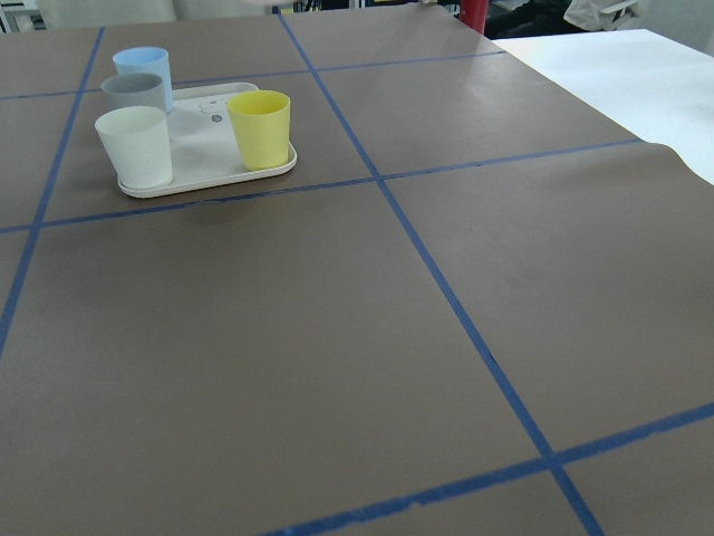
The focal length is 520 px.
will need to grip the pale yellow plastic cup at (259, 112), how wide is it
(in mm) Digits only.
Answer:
65
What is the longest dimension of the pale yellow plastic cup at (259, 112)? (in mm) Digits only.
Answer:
99
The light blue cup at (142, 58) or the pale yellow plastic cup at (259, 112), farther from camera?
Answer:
light blue cup
